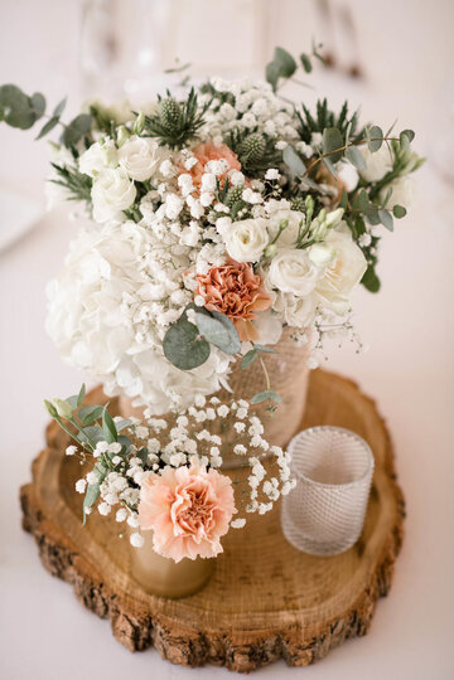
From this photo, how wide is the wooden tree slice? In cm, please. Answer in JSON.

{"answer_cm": 26.9}

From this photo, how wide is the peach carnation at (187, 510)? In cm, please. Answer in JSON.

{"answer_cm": 6.6}

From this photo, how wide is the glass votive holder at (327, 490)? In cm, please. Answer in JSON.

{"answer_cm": 5.7}

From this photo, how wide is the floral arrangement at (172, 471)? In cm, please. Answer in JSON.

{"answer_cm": 14.9}

